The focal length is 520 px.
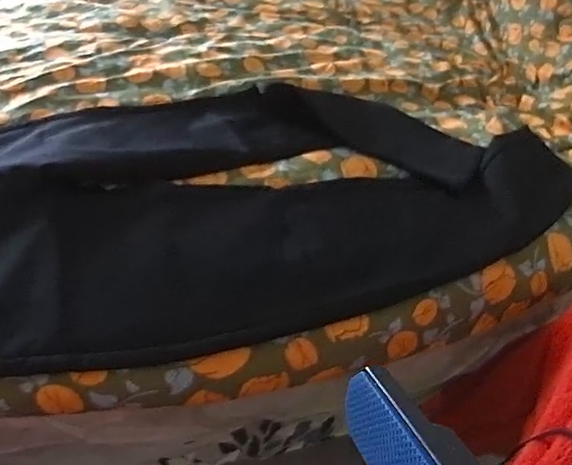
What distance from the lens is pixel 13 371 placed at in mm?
347

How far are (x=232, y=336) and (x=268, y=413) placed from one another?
166 millimetres

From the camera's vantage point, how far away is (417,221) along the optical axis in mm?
556

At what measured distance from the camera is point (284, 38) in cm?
96.1

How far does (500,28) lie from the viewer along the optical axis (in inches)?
40.17

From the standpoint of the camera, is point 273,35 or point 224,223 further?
point 273,35

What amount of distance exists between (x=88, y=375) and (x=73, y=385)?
0.014 metres

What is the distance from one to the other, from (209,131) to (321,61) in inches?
13.63

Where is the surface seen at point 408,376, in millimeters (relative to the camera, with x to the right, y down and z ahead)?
(147, 160, 564)

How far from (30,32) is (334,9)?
0.679 metres

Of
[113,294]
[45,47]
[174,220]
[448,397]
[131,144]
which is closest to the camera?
[113,294]

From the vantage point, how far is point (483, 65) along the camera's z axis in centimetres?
96.0

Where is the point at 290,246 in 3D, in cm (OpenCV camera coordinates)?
(0.4, 1.4, 50.3)

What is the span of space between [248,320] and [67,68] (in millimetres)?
545

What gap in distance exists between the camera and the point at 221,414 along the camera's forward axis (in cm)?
49.3

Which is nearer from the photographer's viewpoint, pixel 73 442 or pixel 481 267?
pixel 73 442

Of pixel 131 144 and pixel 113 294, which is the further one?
pixel 131 144

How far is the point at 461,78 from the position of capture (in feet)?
2.892

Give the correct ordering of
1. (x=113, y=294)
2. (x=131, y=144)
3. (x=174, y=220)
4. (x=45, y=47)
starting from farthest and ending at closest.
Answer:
1. (x=45, y=47)
2. (x=131, y=144)
3. (x=174, y=220)
4. (x=113, y=294)

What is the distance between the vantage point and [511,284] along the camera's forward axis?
1.750 feet

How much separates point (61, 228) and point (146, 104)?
0.978 ft

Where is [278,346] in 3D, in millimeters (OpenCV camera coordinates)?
(-4, 97, 434)

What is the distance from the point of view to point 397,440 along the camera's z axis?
0.101 metres
